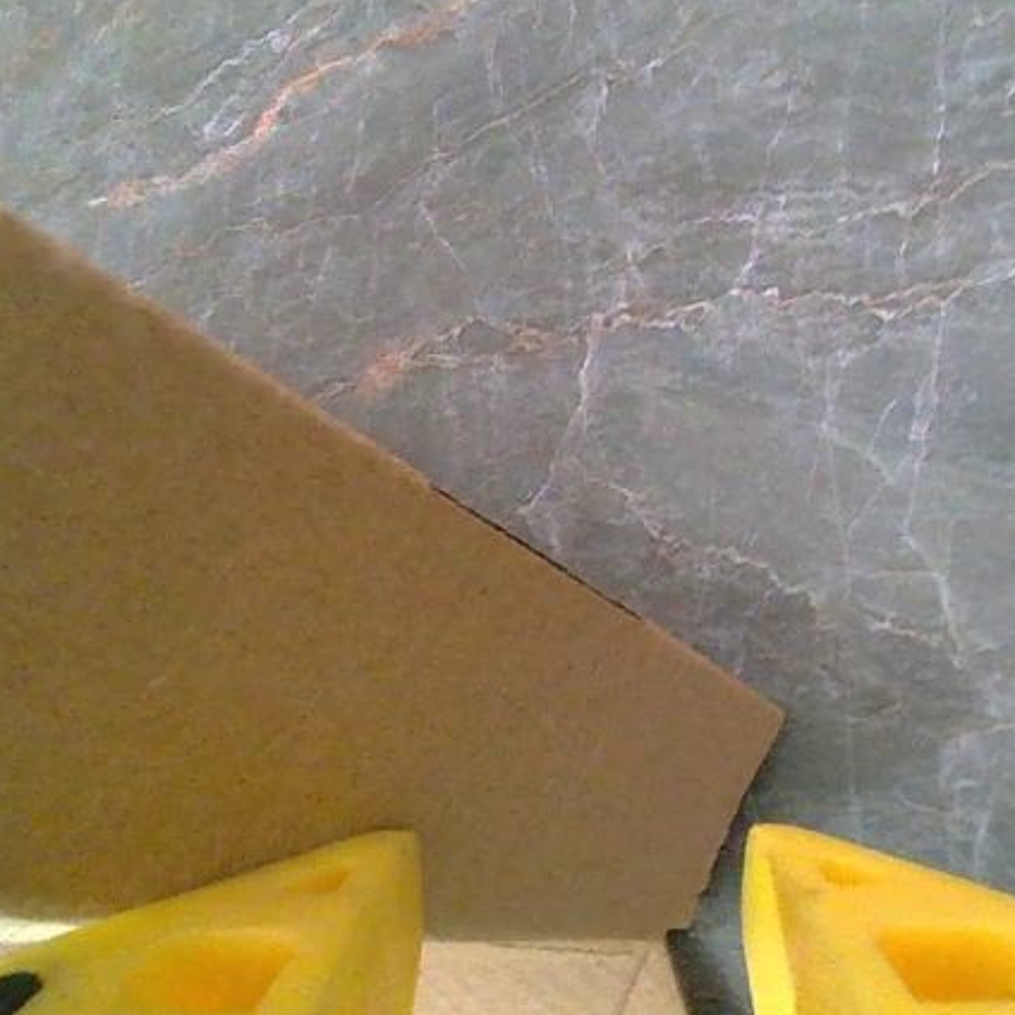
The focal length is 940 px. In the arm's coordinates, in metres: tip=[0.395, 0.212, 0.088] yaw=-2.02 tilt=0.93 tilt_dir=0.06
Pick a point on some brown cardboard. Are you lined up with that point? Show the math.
Brown cardboard: pixel (149, 635)
Where the gripper would land, going straight down: (816, 856)
Gap right in the picture ≈ -0.010 m
Gap up in the picture ≈ 0.018 m
Picture right, in the arm's axes = (cos(yaw), sin(yaw)) = (cos(-2.02), sin(-2.02)) = (-0.434, -0.901)
Picture up, in the arm's axes = (-sin(yaw), cos(yaw)) = (0.901, -0.434)
Move = gap right × picture right + gap up × picture up = -0.010 × (-0.434, -0.901) + 0.018 × (0.901, -0.434) = (0.021, 0.001) m
Target = tip + move = (0.395, 0.212) + (0.021, 0.001) = (0.416, 0.213) m
Distance to move = √(0.021² + 0.001²) = 0.021 m
Lined up (within 0.02 m)? 0.021 ≥ 0.02, so no
